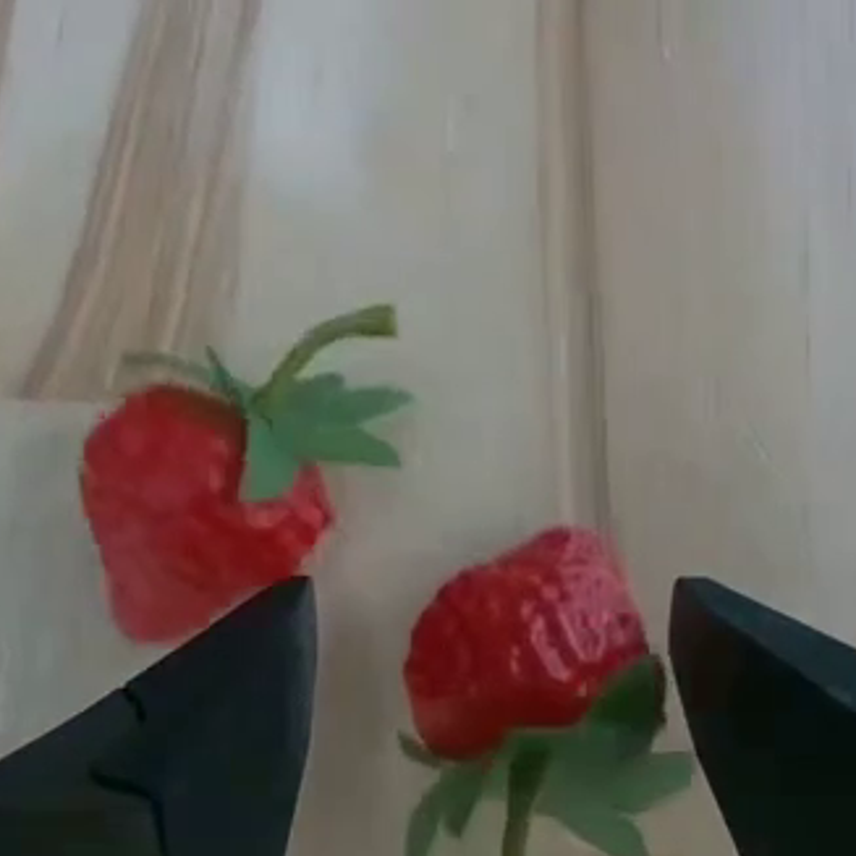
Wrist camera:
Physically, the red strawberry located at <530, 626> is about three centimetres in length.
The red strawberry located at <530, 626> has a width of two centimetres.
Measured from the camera, the red strawberry located at <530, 626> is eleven centimetres away.
